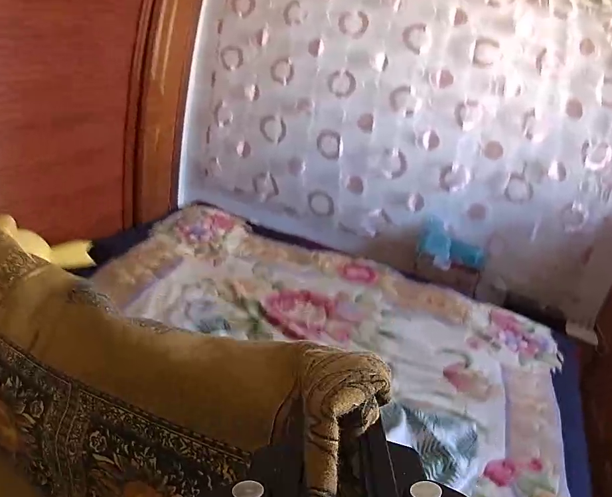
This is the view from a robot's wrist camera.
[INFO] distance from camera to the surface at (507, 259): 189.9 centimeters
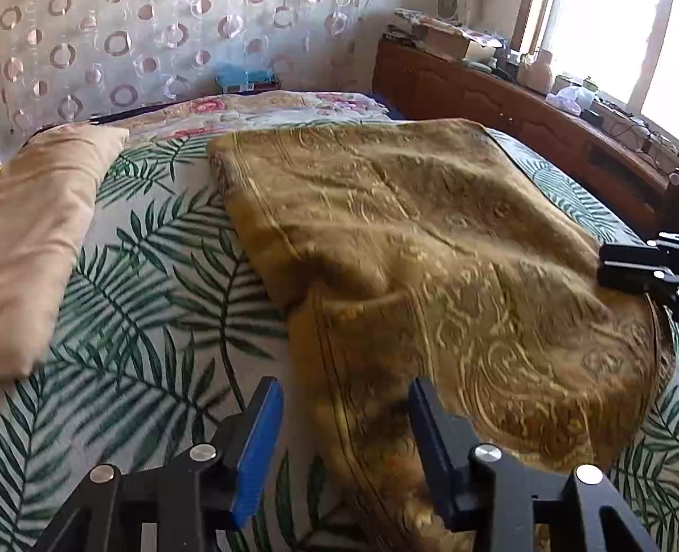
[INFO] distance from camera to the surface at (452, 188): 25.7 centimeters
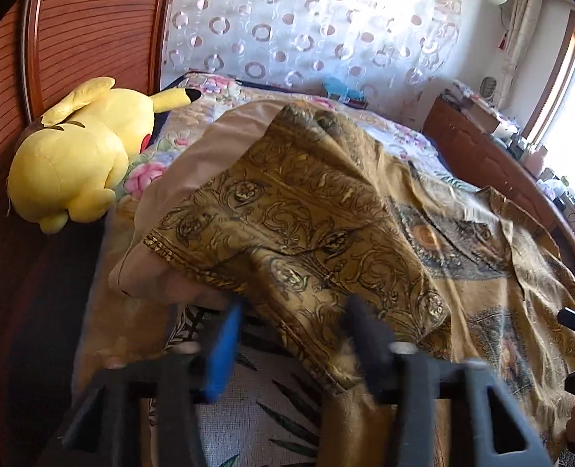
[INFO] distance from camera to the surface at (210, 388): 6.3 centimeters
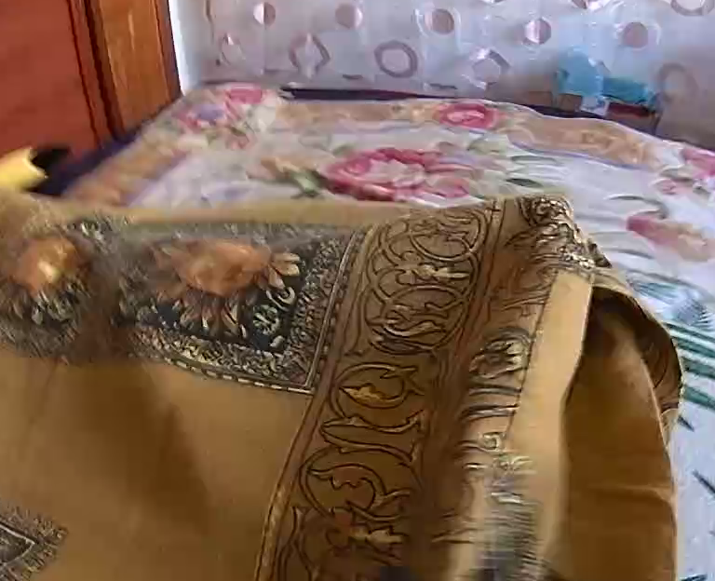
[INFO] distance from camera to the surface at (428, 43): 191.8 centimeters
